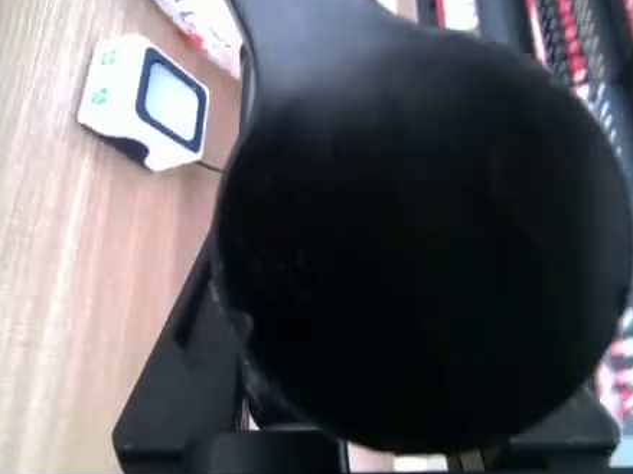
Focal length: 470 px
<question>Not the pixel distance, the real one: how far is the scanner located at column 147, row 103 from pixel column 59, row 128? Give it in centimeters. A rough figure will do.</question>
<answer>roughly 8 cm</answer>
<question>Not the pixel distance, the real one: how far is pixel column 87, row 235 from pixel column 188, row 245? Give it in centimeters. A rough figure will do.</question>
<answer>roughly 16 cm</answer>
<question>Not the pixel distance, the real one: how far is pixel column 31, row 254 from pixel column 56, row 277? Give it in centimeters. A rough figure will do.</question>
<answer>roughly 3 cm</answer>
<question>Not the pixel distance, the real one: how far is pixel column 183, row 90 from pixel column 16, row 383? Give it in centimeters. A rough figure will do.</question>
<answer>roughly 32 cm</answer>
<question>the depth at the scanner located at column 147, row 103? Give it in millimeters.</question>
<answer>roughly 451 mm</answer>
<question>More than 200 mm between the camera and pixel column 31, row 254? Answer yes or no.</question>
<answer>yes</answer>
